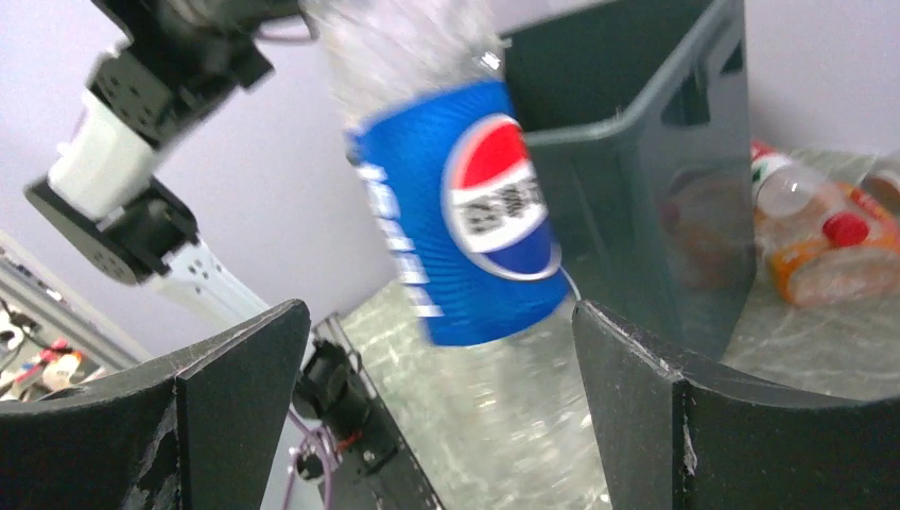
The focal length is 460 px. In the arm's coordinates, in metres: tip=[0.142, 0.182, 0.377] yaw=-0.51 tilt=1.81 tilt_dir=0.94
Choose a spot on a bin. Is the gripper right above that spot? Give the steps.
Bin: pixel (626, 73)
Spot straight below the gripper: (440, 310)
Error right in the image ~ 0.156 m
Error up in the image ~ 0.407 m
Image right, in the arm's axes = (cos(yaw), sin(yaw)) = (cos(-0.51), sin(-0.51)) = (0.873, -0.488)
Image up, in the arm's axes = (-sin(yaw), cos(yaw)) = (0.488, 0.873)
Move = error right * image right + error up * image up = 0.156 * (0.873, -0.488) + 0.407 * (0.488, 0.873) = (0.335, 0.279) m
New position = tip + move = (0.142, 0.182) + (0.335, 0.279) = (0.477, 0.461) m
Length of the move = sqrt(0.335**2 + 0.279**2) = 0.436 m
Lined up (within 0.02 m)? 0.436 >= 0.02, so no
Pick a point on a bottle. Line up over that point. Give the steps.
Bottle: pixel (445, 169)
Spot straight below the gripper: (440, 310)
Error right in the image ~ 0.021 m
Error up in the image ~ 0.014 m
Image right, in the arm's axes = (cos(yaw), sin(yaw)) = (cos(-0.51), sin(-0.51)) = (0.873, -0.488)
Image up, in the arm's axes = (-sin(yaw), cos(yaw)) = (0.488, 0.873)
Move = error right * image right + error up * image up = 0.021 * (0.873, -0.488) + 0.014 * (0.488, 0.873) = (0.025, 0.002) m
New position = tip + move = (0.142, 0.182) + (0.025, 0.002) = (0.167, 0.184) m
Length of the move = sqrt(0.025**2 + 0.002**2) = 0.025 m
Already lined up (within 0.02 m)? 0.025 >= 0.02, so no
